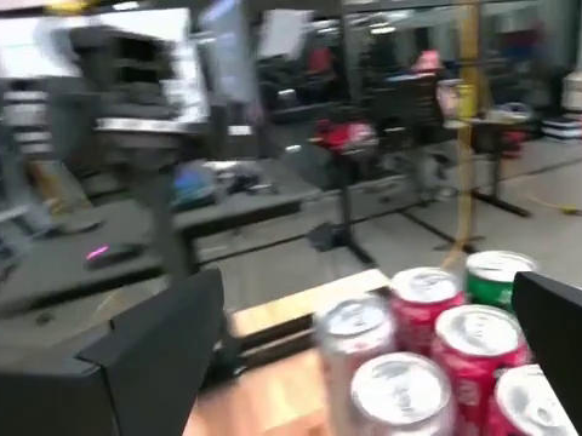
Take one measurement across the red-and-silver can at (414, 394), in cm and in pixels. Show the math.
Actual size ~ 5.9 cm
Edges: (352, 394), (451, 394)
Size in the image = 451 - 352 = 99 px
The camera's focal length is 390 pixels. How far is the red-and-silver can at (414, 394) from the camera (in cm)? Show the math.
Distance from the camera = focal length * actual size / size in the image = 390 * 5.9 / 99 = 23.2 cm
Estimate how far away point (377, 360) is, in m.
0.26
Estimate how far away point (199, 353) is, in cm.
8.9
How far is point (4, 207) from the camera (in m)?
2.47
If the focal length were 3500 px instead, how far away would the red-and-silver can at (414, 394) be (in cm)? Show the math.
Distance from the camera = focal length * actual size / size in the image = 3500 * 5.9 / 99 = 208.6 cm
